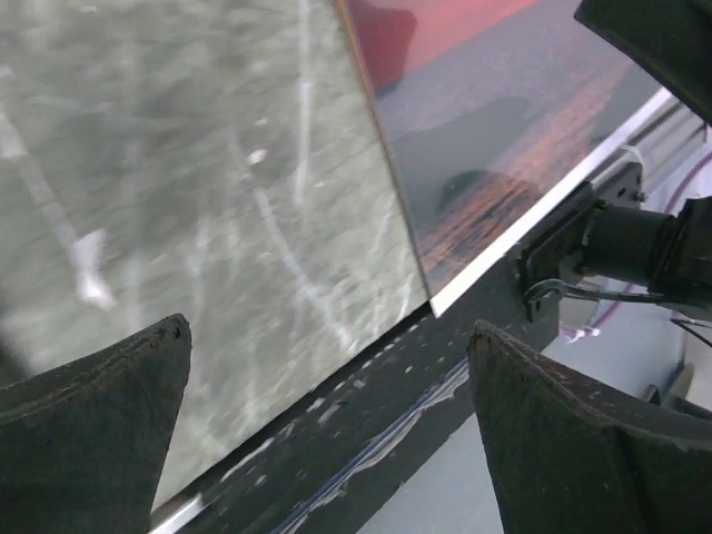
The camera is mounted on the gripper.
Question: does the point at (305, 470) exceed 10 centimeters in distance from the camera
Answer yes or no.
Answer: Yes.

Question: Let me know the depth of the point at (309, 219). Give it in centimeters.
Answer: The camera sees the point at (309, 219) at a depth of 24.5 centimeters.

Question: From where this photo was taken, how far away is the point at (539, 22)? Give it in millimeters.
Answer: The camera is separated from the point at (539, 22) by 321 millimeters.

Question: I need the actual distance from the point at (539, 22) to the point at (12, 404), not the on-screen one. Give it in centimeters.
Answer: The distance from the point at (539, 22) to the point at (12, 404) is 35.5 centimeters.

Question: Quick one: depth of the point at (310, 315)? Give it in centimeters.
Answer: In this image, the depth of the point at (310, 315) is roughly 26.1 centimeters.

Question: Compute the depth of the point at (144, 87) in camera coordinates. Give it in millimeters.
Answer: Relative to the camera, the point at (144, 87) sits at a depth of 181 millimeters.

